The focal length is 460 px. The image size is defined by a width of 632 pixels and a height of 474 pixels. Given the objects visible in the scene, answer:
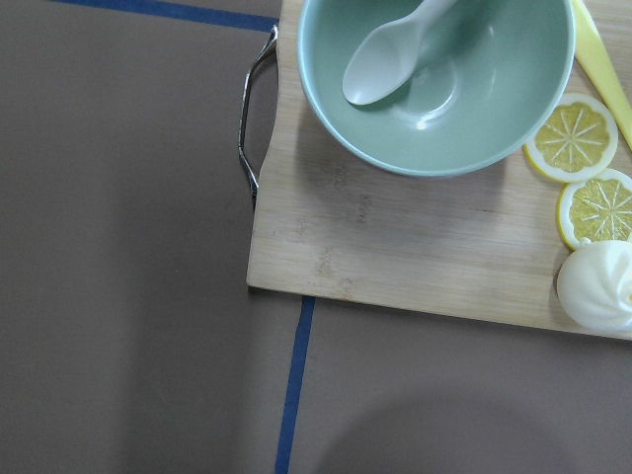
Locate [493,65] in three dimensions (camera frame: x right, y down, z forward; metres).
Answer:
(0.102, -0.099, 0.265)

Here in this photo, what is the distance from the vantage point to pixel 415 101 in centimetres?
28.1

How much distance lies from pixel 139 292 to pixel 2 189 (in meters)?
0.121

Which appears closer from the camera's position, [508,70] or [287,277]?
[508,70]

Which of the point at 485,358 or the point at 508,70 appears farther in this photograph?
the point at 485,358

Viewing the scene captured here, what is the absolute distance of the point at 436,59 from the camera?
0.279m

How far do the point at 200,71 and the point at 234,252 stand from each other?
4.92 inches

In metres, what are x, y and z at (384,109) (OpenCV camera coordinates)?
(0.041, -0.077, 0.279)

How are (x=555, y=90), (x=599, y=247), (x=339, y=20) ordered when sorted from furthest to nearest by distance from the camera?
(x=599, y=247) > (x=339, y=20) > (x=555, y=90)

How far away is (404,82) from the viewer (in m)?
0.268

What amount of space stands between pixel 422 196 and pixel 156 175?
181mm

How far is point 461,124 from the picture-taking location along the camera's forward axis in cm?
26.6

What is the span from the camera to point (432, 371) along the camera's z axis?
316 mm

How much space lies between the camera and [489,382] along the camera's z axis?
0.315 metres

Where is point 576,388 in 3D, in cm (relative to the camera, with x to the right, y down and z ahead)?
(17.8, 10.5, 31.4)

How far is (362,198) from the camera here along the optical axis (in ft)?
0.992

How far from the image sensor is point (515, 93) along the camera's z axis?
0.250 metres

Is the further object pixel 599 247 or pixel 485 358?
pixel 485 358

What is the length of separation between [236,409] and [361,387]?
0.089m

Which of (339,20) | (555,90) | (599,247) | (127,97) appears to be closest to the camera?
(555,90)

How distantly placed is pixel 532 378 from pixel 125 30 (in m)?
0.367

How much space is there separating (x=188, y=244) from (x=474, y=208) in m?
0.195

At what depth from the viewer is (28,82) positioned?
314 mm
